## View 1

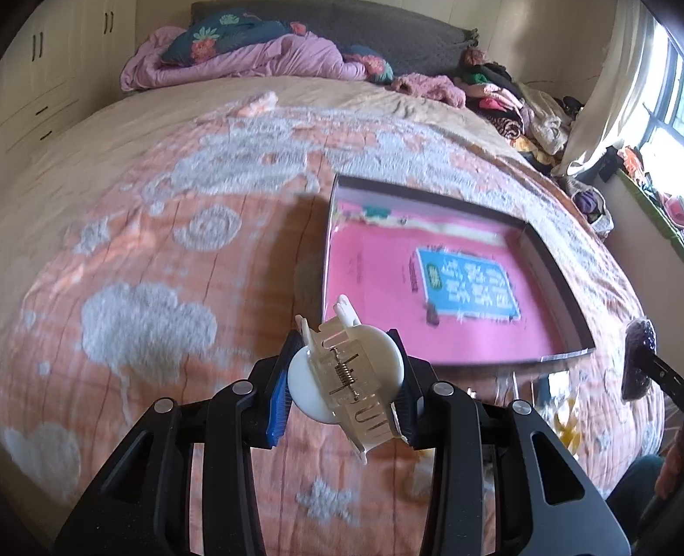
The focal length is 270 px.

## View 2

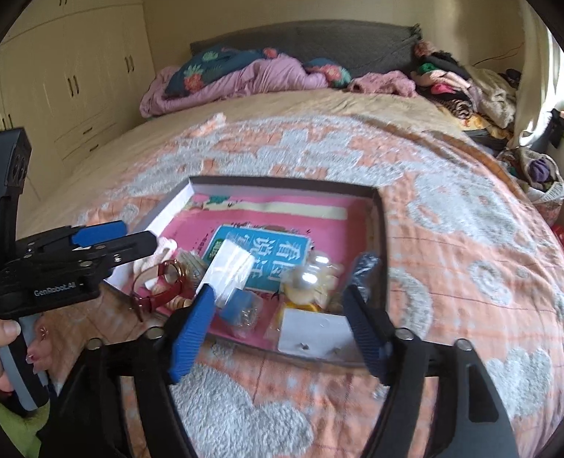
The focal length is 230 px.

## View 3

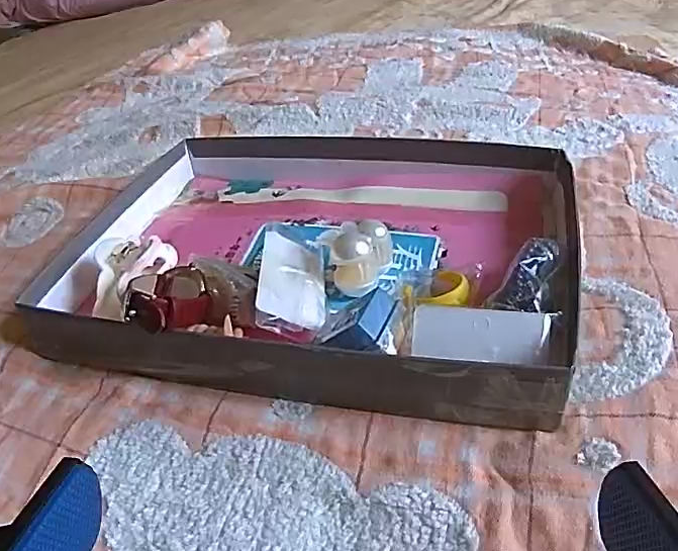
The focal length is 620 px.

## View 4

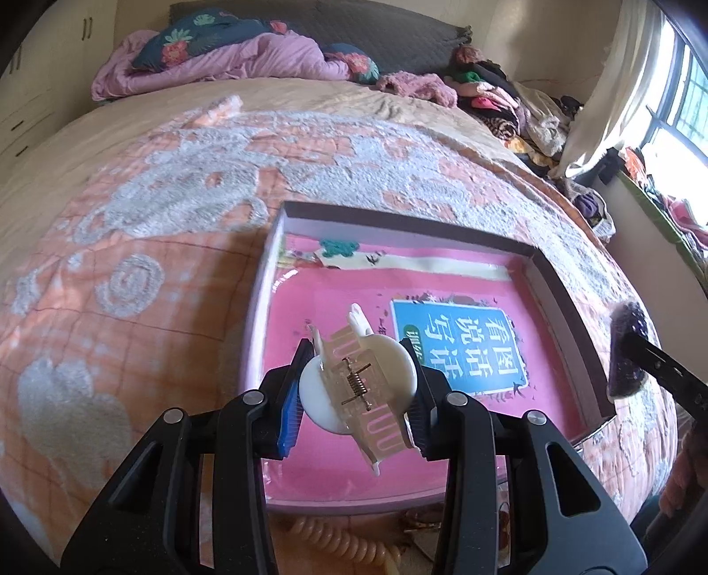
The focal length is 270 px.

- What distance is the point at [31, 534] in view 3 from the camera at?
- 8.4 centimetres
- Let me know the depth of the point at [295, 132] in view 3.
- 58.1 centimetres
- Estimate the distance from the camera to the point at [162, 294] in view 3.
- 34.0 centimetres
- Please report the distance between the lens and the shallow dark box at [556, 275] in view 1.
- 27.4 centimetres
